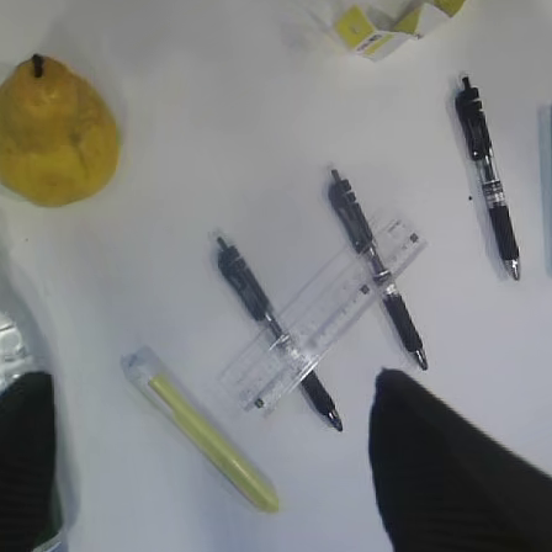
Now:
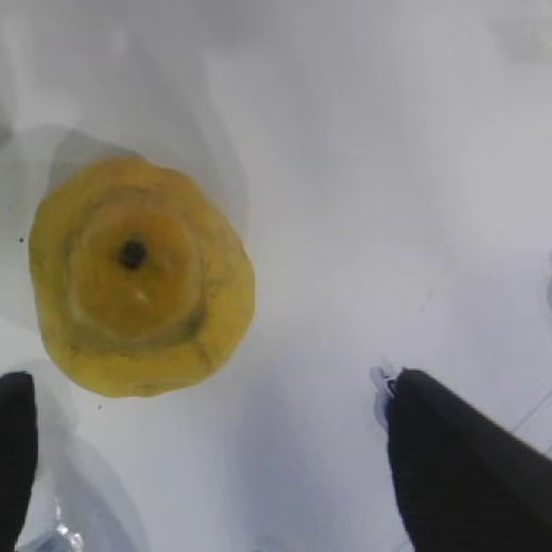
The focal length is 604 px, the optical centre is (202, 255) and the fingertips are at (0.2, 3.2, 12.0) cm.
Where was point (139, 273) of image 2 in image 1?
[41, 79]
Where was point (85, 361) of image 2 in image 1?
[15, 160]
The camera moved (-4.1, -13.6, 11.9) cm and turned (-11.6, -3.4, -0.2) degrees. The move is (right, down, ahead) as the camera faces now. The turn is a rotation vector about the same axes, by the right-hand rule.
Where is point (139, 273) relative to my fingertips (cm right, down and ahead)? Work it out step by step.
Same point in image 1: (41, 79)
Lens distortion: small
Without the rotation = (41, 79) rotated by (11.6, 3.4, 0.2) degrees = (68, -61)
Shift in y = -61 - 273 = -334 px
Pixels from centre = -61 - 255 = -316 px
Depth = (focal length * move down - pixels from centre * move ahead) / shift = (604 * (-13.6) - (-316) * 11.9) / (-334) = (-8214.4 - (-3760.4)) / (-334) = -4454 / (-334) = 13.3 cm
Right of the camera = (x - centre x) * depth / focal length = (139 - 202) * 13.3 / 604 = -1.4 cm
Down from the camera = (y - centre y) * depth / focal length = (273 - 255) * 13.3 / 604 = 0.4 cm
Offset = (right, down, depth) - fingertips = (-1.4, 0.4, 13.3) - (0.2, 3.2, 12.0) = (-1.6, -2.8, 1.3) cm
Between the fingers? no
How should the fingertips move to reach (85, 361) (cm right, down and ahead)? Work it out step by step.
Same point in image 1: (15, 160)
Lens distortion: small
Without the rotation = (15, 160) rotated by (11.6, 3.4, 0.2) degrees = (45, 31)
Shift in y = 31 - 361 = -330 px
Pixels from centre = 31 - 255 = -224 px
Depth = (focal length * move down - pixels from centre * move ahead) / shift = (604 * (-13.6) - (-224) * 11.9) / (-330) = (-8214.4 - (-2665.6)) / (-330) = -5548.8 / (-330) = 16.8 cm
Right of the camera = (x - centre x) * depth / focal length = (85 - 202) * 16.8 / 604 = -3.3 cm
Down from the camera = (y - centre y) * depth / focal length = (361 - 255) * 16.8 / 604 = 2.9 cm
Offset = (right, down, depth) - fingertips = (-3.3, 2.9, 16.8) - (0.2, 3.2, 12.0) = (-3.5, -0.3, 4.8) cm
Between the fingers? no
